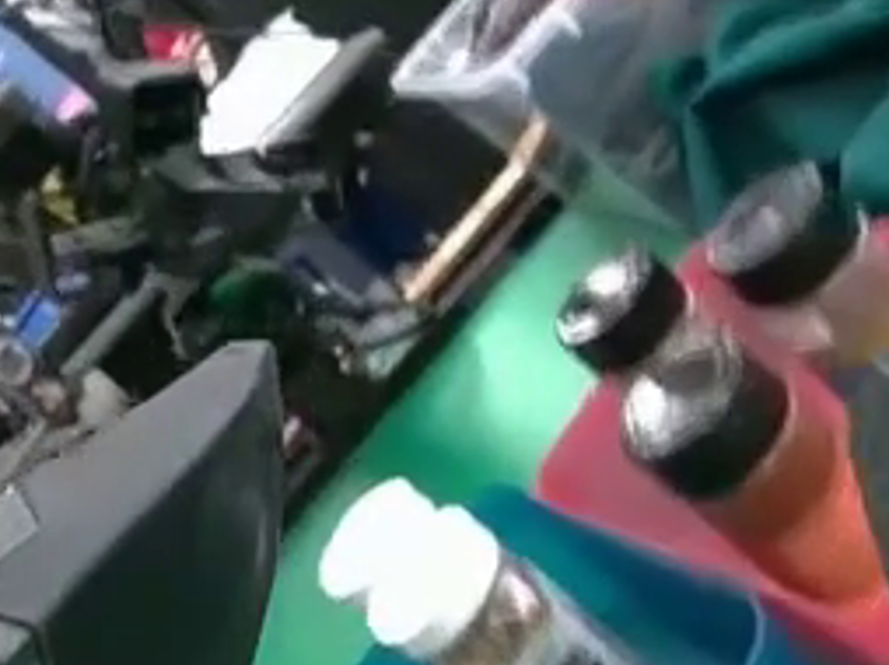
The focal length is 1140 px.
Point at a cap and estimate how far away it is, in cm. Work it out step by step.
Position in the image: (789, 229)
Opposite edges: (733, 287), (832, 188)
Size in the image = √((832 - 733)² + (287 - 188)²) = 140 px
Physical size ≈ 4.2 cm
Distance = focal length × physical size / size in the image = 1140 × 4.2 / 140 = 34.2 cm
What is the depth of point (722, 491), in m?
0.31
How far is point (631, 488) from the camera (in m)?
0.45
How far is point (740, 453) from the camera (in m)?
0.30
